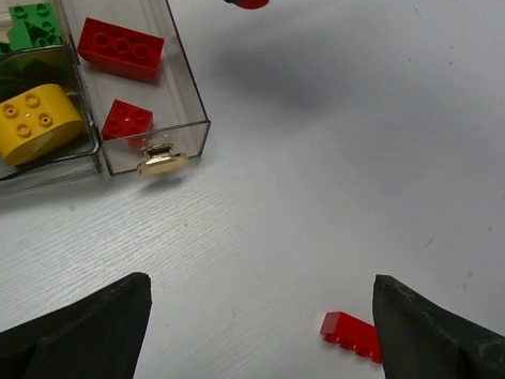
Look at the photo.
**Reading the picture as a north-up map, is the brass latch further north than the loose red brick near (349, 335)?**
yes

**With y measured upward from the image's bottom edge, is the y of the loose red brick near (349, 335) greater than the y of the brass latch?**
no

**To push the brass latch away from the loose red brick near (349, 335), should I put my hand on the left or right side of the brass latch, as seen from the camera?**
right

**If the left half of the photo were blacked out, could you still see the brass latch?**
no

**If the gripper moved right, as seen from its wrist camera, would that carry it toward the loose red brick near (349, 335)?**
yes

